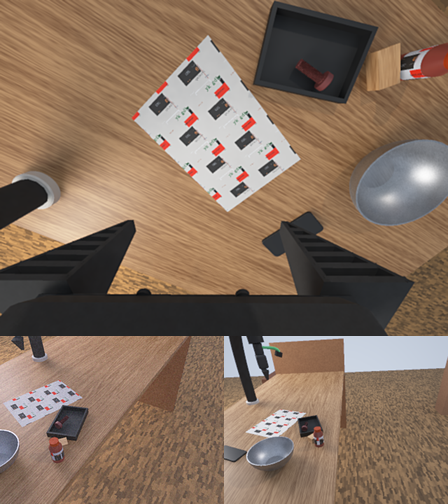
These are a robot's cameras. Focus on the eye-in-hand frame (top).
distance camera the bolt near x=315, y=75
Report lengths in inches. 11.7 in
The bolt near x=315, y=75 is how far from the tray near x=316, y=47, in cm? 5.1 cm
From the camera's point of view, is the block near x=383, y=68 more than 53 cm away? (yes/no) no
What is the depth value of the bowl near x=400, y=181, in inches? 15.1 in
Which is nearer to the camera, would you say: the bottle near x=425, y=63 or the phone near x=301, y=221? the bottle
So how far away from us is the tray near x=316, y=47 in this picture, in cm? 30.1 cm
